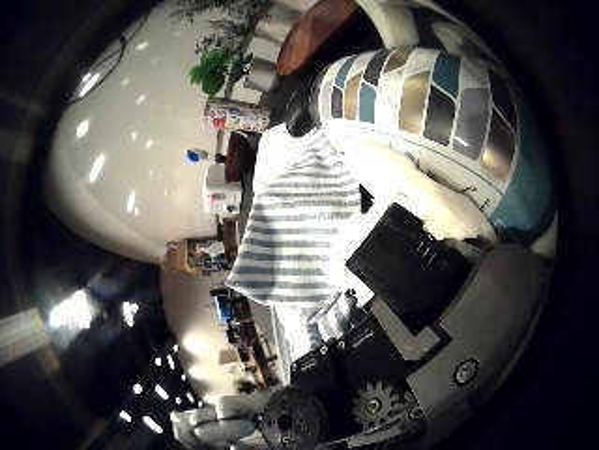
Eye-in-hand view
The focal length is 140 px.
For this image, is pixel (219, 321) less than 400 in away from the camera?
Yep
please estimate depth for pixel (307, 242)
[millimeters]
Around 121 mm
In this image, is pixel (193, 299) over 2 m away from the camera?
Yep
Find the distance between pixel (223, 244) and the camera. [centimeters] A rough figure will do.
Around 139 cm
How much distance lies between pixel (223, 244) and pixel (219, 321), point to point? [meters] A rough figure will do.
Around 4.89 m
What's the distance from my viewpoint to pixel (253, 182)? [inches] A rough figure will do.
Around 15 in
